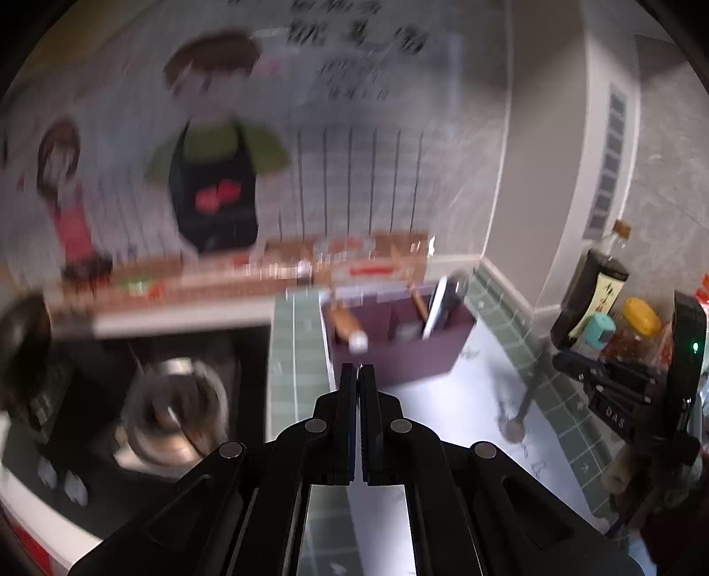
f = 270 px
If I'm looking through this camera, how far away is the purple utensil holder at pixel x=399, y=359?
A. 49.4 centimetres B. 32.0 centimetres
B

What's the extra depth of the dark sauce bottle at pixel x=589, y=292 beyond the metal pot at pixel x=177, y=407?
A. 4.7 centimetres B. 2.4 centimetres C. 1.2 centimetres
A

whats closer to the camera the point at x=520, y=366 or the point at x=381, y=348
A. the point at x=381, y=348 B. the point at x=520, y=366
A

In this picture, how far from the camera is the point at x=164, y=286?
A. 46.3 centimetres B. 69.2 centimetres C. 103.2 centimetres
A

